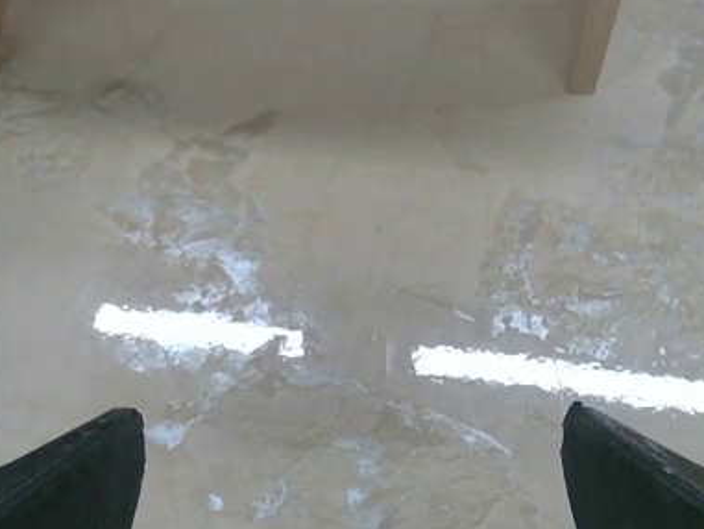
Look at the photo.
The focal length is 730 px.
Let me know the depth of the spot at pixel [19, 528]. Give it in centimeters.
~9 centimeters

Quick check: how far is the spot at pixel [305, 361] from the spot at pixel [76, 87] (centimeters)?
~24 centimeters

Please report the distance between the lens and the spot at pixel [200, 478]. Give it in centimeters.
~39 centimeters

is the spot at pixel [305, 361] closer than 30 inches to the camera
Yes

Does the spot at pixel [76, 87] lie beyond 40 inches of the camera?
No

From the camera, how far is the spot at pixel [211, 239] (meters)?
~0.43 meters

